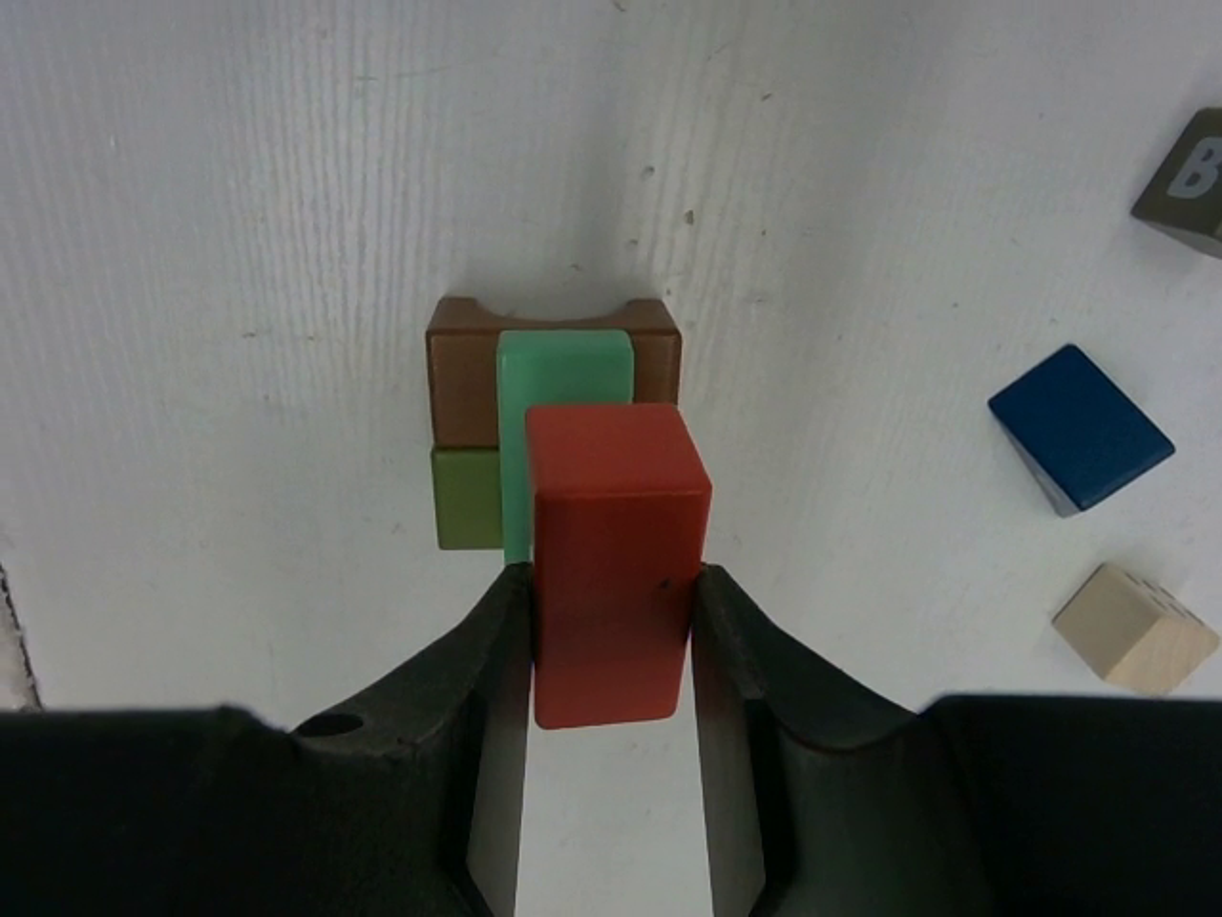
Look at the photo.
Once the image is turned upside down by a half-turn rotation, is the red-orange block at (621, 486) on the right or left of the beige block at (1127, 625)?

right

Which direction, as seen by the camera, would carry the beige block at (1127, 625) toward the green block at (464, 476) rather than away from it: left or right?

left

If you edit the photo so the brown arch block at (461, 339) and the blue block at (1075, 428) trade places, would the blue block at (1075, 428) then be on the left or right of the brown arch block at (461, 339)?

left

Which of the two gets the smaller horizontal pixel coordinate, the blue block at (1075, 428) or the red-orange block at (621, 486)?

the red-orange block

